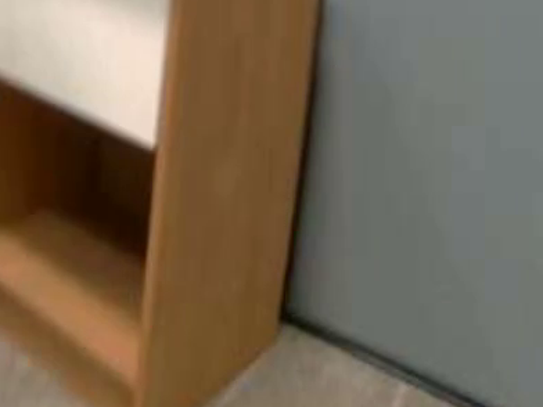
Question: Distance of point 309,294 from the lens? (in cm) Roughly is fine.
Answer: 104 cm

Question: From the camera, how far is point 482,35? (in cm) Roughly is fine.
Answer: 86 cm

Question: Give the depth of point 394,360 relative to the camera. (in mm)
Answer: 1005 mm

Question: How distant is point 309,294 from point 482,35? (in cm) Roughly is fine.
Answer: 38 cm

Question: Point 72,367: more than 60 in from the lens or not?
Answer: no

